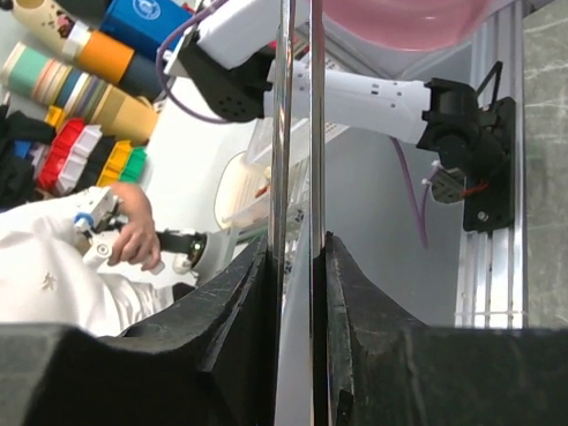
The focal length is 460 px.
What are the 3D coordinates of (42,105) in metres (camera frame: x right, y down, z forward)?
(-1.177, -0.526, 2.253)

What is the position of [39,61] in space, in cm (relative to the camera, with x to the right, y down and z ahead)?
(-117.4, -73.0, 221.0)

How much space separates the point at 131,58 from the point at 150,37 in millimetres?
168

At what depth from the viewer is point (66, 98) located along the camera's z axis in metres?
2.226

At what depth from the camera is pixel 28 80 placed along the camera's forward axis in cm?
218.3

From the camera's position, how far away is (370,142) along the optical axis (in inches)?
35.05

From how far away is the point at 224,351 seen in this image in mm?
60

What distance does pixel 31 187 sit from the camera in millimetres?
2079

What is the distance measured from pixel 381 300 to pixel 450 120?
0.470m

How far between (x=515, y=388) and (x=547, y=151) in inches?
23.77

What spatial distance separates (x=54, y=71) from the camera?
87.22 inches

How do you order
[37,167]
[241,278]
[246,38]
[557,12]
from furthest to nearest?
[37,167] → [557,12] → [246,38] → [241,278]

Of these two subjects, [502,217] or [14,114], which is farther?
[14,114]

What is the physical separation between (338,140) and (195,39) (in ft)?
1.888

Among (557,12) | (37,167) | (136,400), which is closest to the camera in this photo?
(136,400)

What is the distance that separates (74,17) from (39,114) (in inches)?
21.95

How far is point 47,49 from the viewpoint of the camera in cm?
234.9

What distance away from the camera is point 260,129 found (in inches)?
46.43

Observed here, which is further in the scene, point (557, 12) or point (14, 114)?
point (14, 114)

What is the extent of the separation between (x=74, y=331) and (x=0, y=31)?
9.111 ft

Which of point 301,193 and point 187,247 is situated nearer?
point 301,193

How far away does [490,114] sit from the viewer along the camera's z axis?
2.027ft

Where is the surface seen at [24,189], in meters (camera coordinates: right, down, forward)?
(-1.139, -0.105, 2.063)
